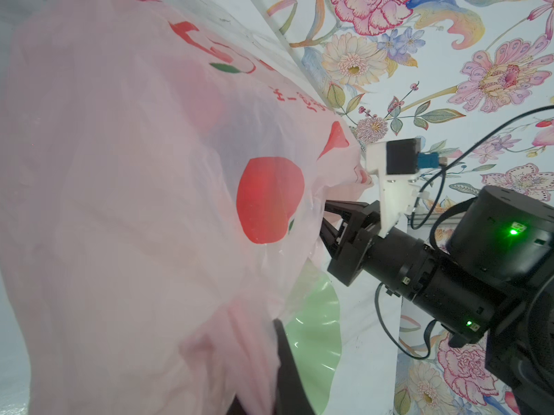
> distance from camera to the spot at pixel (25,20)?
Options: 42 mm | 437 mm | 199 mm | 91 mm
199 mm
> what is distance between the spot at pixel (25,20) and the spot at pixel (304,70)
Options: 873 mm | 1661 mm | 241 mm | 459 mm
459 mm
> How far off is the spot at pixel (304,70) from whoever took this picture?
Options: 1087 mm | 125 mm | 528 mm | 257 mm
528 mm
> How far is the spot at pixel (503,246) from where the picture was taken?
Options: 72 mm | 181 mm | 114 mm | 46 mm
181 mm
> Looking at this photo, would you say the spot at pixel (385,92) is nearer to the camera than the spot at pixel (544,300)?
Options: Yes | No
No
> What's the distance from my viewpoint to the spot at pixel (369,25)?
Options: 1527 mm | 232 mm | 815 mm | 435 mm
435 mm
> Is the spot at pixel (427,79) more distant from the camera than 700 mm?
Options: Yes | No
No
